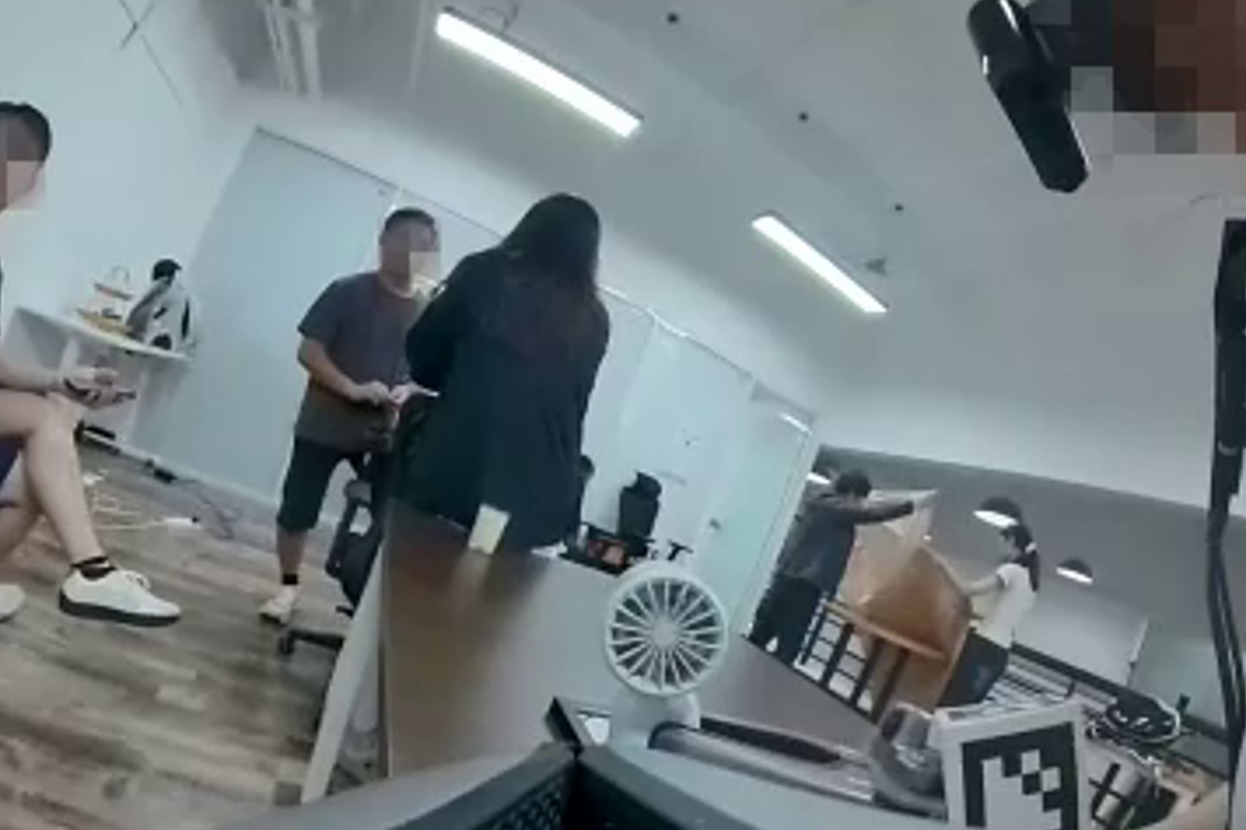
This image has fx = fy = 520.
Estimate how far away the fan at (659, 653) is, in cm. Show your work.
True span ≈ 5.6 cm
Endpoints: (607, 653), (726, 653)
Apparent span = 726 - 607 = 119 px
Depth = focal length * true span / apparent span = 520 * 5.6 / 119 = 24.5 cm
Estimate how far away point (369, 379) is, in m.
1.83
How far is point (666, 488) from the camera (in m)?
4.46
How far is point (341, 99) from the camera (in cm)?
305.5
